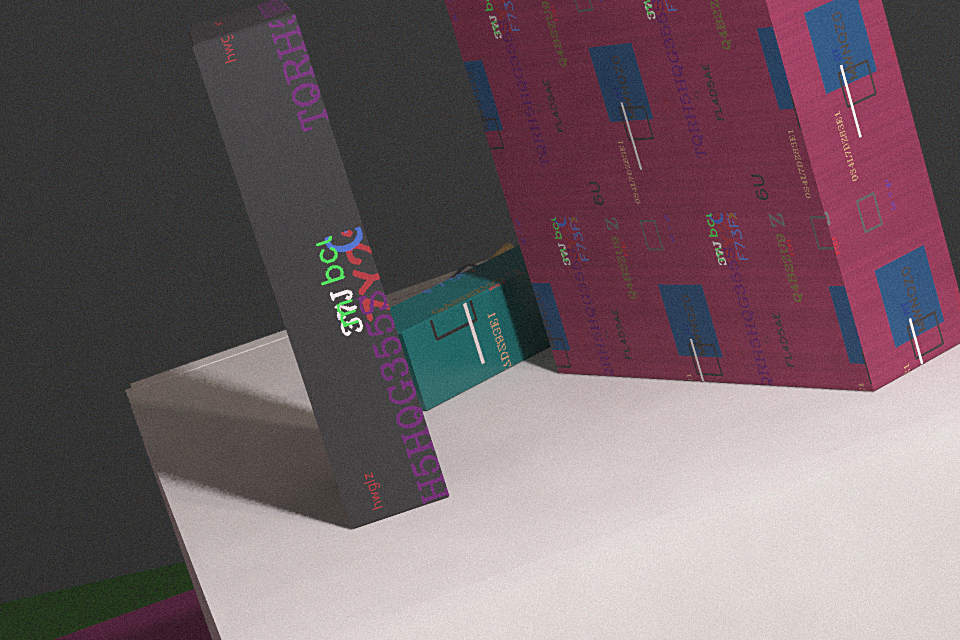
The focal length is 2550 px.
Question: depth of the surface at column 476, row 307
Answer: The surface at column 476, row 307 appears at a camera distance of 111.4 cm.

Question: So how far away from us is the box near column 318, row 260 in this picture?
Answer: Looking through the camera, the box near column 318, row 260 is about 94.3 cm away.

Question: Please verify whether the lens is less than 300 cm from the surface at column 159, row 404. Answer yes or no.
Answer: Yes

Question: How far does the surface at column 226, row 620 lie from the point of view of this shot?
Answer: In camera coordinates, the surface at column 226, row 620 has a depth of 90.6 cm.

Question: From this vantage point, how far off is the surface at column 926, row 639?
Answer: Measured from the camera, the surface at column 926, row 639 is 88.3 cm away.

